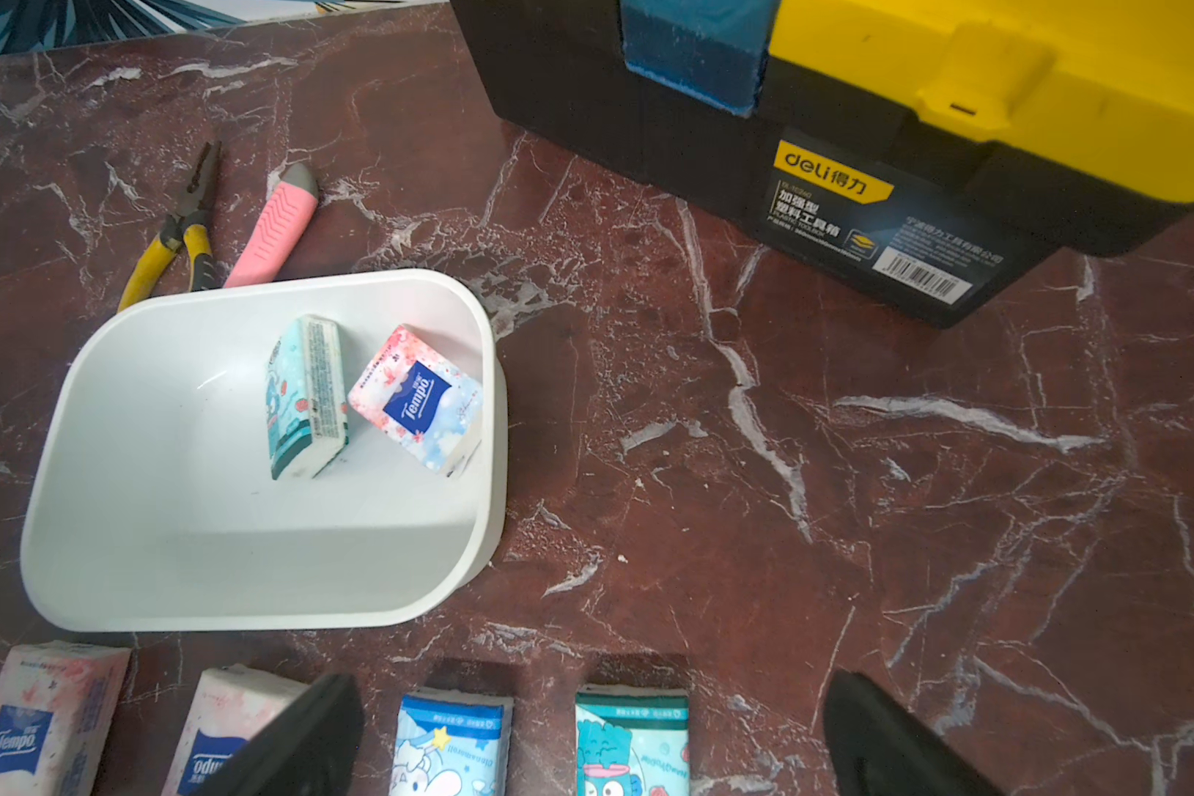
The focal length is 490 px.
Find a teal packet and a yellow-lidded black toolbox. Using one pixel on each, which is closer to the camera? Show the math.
Teal packet: pixel (633, 723), depth ~ 22.6 cm
Yellow-lidded black toolbox: pixel (965, 127), depth ~ 16.5 cm
Comparison: 16.5 < 22.6
Answer: yellow-lidded black toolbox
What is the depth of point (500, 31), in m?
0.28
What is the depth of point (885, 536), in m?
0.26
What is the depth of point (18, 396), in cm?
35.5
